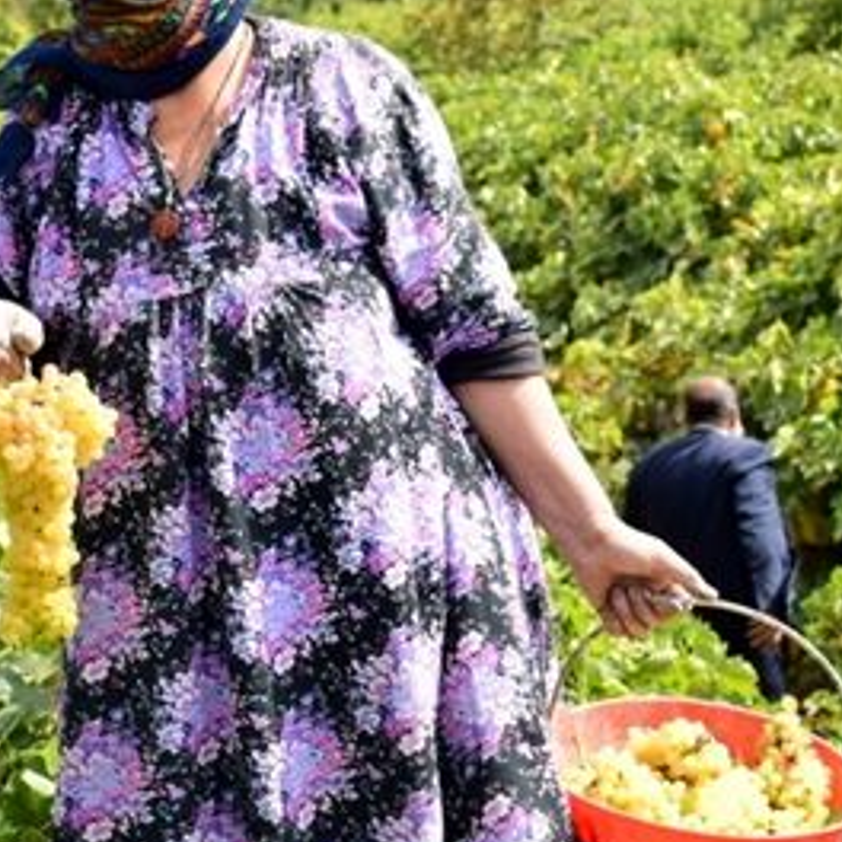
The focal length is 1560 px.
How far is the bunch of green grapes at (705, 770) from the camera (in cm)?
171.2
